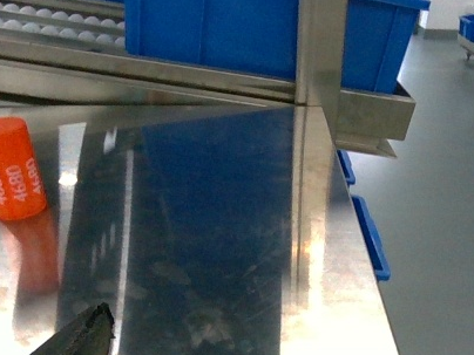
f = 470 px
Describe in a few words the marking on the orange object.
repeated white "4680" numbers

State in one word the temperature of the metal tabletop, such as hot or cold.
Unknown

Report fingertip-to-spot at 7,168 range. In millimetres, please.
Something like 379mm.

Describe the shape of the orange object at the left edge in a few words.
an upright cylinder

